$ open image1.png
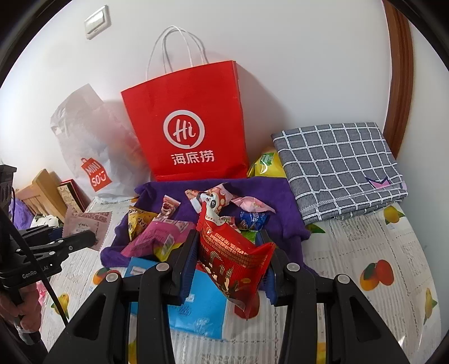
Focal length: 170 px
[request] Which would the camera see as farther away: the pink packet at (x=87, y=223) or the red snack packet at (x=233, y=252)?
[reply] The pink packet lies farther out.
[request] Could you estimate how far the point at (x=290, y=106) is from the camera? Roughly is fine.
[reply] Maybe 366 mm.
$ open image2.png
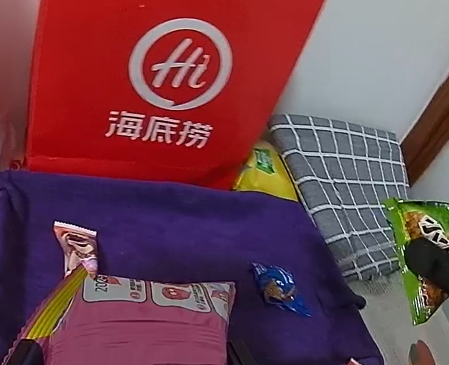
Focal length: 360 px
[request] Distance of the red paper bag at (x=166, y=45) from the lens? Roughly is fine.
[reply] The red paper bag at (x=166, y=45) sits about 261 mm away.
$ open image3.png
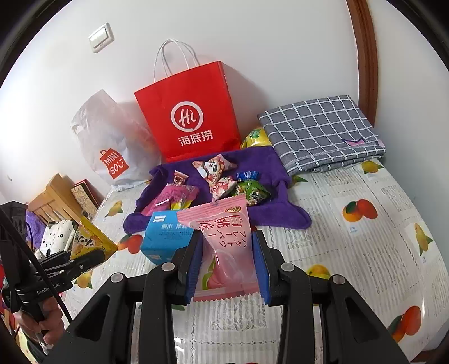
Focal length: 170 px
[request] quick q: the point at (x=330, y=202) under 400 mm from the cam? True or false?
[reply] True
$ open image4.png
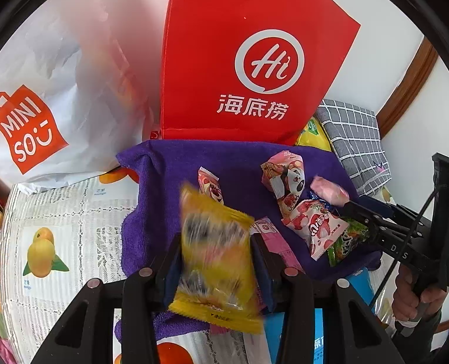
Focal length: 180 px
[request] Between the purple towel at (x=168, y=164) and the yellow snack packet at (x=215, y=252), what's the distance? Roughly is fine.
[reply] About 156 mm.
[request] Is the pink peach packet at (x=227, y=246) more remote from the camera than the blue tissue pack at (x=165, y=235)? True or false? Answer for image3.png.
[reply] False
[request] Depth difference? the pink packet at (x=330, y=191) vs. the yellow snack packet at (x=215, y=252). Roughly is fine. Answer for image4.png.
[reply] Estimated 137 mm.
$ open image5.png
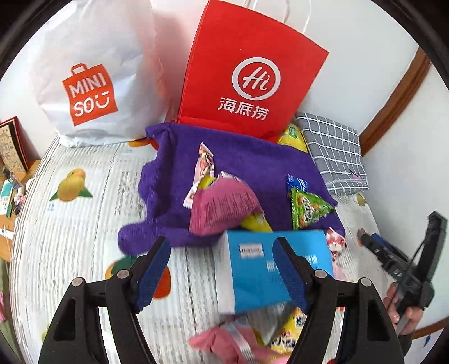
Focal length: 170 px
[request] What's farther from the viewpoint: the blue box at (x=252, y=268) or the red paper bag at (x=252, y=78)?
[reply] The red paper bag is the more distant one.
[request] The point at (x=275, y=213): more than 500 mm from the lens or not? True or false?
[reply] False
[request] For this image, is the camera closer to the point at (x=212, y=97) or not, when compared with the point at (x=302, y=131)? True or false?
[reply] True
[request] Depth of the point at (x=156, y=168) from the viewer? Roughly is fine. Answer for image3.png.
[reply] About 478 mm.
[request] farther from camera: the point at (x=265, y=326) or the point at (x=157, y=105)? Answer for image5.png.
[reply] The point at (x=157, y=105) lies farther out.
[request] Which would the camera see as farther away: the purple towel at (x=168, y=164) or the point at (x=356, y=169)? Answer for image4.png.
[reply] The point at (x=356, y=169) is farther.
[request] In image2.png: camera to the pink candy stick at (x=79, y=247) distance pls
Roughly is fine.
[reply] Somewhere near 261 mm.
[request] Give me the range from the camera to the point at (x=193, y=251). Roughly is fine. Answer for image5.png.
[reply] 210 mm or so.
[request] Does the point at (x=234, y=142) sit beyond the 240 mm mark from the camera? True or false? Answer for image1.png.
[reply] True
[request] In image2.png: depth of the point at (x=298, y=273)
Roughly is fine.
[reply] About 370 mm.
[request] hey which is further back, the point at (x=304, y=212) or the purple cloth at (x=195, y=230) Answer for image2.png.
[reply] The point at (x=304, y=212) is more distant.
